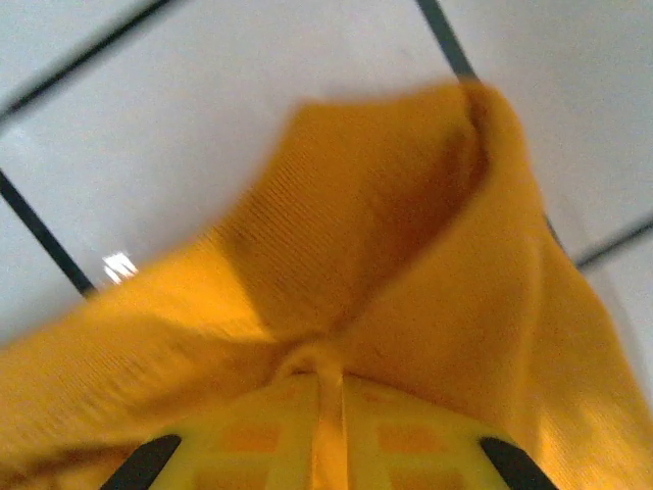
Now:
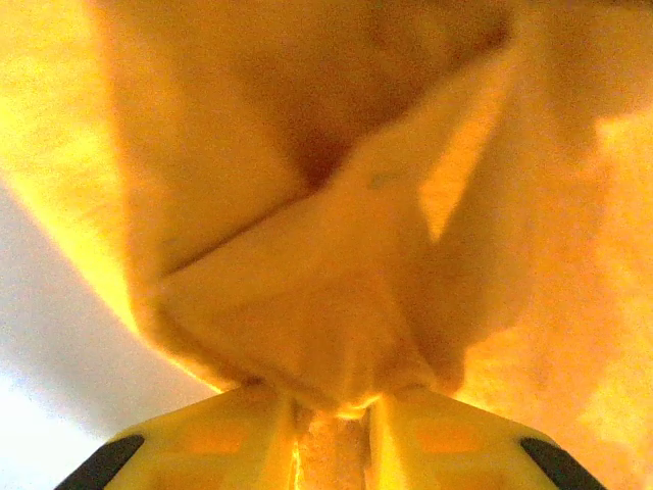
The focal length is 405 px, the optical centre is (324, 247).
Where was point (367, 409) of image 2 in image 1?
moved
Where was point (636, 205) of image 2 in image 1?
out of view
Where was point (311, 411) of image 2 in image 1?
moved
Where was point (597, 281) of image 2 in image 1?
out of view
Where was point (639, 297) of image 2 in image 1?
out of view
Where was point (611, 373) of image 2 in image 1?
out of view
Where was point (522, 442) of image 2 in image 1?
on the gripper
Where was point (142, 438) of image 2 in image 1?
on the gripper
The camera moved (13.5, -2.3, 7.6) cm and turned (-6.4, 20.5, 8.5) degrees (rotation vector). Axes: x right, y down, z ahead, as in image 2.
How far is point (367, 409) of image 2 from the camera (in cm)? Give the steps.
Match in image 1: it moved, so can't triangulate
Depth by eye ~ 8.7 cm
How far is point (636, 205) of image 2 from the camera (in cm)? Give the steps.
Match in image 1: out of view, so can't triangulate
Depth by eye ~ 10.3 cm
